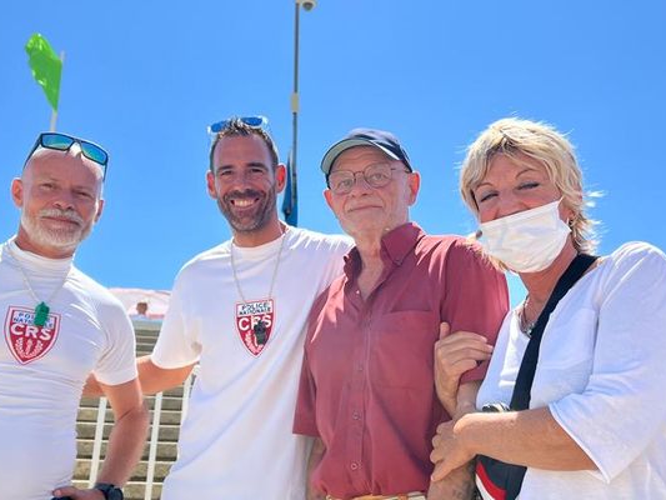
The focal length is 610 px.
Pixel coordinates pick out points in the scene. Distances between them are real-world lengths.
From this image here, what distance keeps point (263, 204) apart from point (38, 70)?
7.65 m

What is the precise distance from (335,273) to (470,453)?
133 centimetres

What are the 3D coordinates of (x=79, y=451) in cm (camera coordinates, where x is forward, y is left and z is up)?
(575, 241, -192)

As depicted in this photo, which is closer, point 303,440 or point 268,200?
point 303,440

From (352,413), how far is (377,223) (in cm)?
78

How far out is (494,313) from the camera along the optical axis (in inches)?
87.4

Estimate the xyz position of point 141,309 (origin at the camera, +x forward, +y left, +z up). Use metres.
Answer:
(13.28, 4.18, -1.30)

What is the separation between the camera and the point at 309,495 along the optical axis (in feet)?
8.40

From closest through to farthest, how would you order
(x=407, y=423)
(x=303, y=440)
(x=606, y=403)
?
(x=606, y=403)
(x=407, y=423)
(x=303, y=440)

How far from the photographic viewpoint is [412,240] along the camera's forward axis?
100 inches

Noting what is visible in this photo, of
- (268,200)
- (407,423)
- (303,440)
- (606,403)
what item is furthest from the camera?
(268,200)

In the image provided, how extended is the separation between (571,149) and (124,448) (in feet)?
8.43

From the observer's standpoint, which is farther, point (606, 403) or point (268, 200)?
point (268, 200)

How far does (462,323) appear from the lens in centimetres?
219

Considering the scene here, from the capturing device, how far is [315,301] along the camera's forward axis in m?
2.87

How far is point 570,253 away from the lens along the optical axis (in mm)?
2002

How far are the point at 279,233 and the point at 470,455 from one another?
169 centimetres

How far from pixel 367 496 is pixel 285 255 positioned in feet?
4.25

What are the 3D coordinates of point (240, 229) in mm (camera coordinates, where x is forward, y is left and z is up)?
(3133, 475, 106)

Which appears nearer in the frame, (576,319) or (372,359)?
(576,319)

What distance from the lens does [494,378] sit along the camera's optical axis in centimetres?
195

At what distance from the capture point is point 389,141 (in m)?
2.61

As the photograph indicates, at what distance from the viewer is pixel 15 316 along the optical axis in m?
2.72
